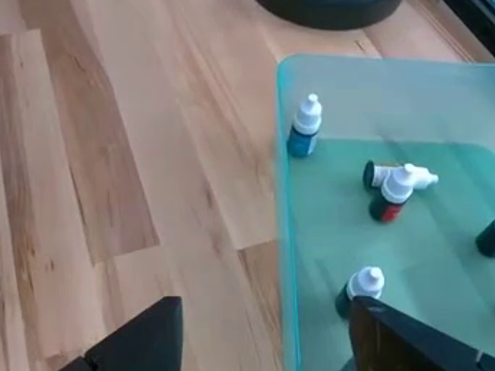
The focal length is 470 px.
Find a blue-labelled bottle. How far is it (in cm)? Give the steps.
Pixel: (308, 120)
Endpoints: (297, 157), (314, 95)
Apparent size = sqrt((314 - 297)**2 + (157 - 95)**2) = 64 px
Actual size ~ 4.6 cm
Distance from the camera = focal length * actual size / apparent size = 470 * 4.6 / 64 = 33.8 cm
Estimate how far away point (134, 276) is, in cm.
28.3
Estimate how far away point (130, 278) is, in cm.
28.3
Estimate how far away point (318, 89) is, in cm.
31.0
